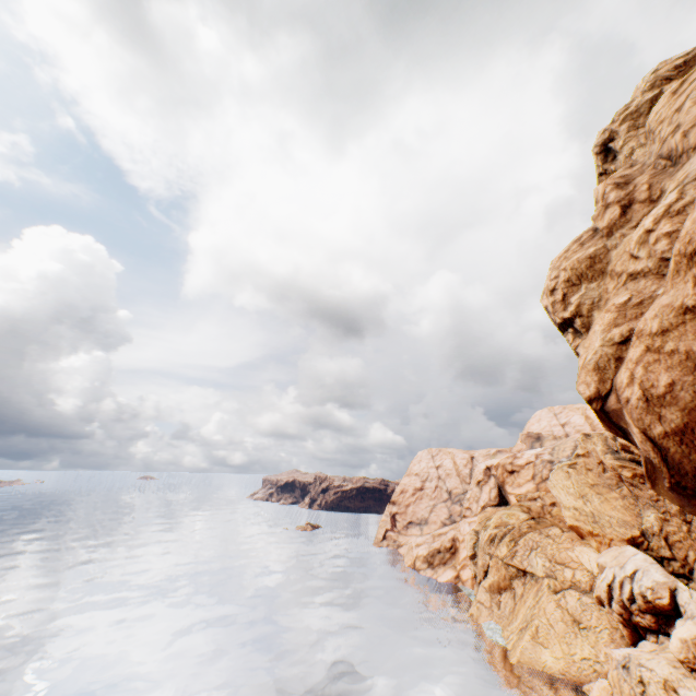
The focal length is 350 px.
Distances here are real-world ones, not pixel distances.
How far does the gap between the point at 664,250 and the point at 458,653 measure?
5525cm

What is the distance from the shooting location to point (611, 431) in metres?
8.86

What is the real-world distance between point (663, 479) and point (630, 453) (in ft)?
151

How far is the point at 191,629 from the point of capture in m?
48.1

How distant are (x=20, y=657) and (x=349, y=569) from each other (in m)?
54.0

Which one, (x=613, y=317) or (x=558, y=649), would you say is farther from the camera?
(x=558, y=649)

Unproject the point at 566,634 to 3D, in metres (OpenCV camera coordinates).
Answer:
(27.05, 35.44, 43.12)

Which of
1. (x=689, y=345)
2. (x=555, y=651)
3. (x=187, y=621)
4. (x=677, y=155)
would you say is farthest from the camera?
(x=187, y=621)

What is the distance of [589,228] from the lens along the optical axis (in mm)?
12899

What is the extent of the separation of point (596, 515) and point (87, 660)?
67.4 meters

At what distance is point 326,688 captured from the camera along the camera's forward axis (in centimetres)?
3670

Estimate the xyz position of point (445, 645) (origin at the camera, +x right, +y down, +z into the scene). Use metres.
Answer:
(12.94, 39.53, 46.35)

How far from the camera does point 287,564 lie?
78.7 m

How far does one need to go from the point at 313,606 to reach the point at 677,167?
6832 centimetres

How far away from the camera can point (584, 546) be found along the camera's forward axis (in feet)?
171

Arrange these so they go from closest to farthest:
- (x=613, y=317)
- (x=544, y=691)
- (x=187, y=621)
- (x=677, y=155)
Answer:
(x=613, y=317) → (x=677, y=155) → (x=544, y=691) → (x=187, y=621)

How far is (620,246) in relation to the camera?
1009 centimetres

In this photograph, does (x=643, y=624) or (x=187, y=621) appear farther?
(x=187, y=621)

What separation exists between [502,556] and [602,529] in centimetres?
1603

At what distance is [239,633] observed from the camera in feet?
156

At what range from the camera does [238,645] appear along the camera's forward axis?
147ft

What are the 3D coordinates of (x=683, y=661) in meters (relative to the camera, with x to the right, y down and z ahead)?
(28.94, 27.07, 30.04)

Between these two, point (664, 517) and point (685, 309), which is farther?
point (664, 517)
